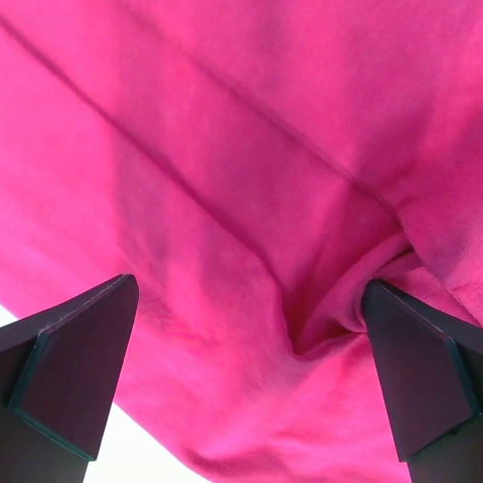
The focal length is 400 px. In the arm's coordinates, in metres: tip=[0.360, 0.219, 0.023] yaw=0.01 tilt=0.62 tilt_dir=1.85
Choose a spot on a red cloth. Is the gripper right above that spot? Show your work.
Red cloth: at (258, 156)
Spot straight below the gripper: (246, 288)
Offset right in the picture ≈ 0.005 m
Offset up in the picture ≈ 0.050 m
Picture right, in the arm's axes = (cos(yaw), sin(yaw)) = (cos(0.01), sin(0.01)) = (1.000, 0.010)
Picture up, in the arm's axes = (-sin(yaw), cos(yaw)) = (-0.010, 1.000)
Move = offset right × picture right + offset up × picture up = 0.005 × (1.000, 0.010) + 0.050 × (-0.010, 1.000) = (0.005, 0.050) m
Target = tip + move = (0.360, 0.219) + (0.005, 0.050) = (0.365, 0.269) m
Length of the move = √(0.005² + 0.050²) = 0.050 m
Lined up (within 0.02 m)? 0.050 ≥ 0.02, so no
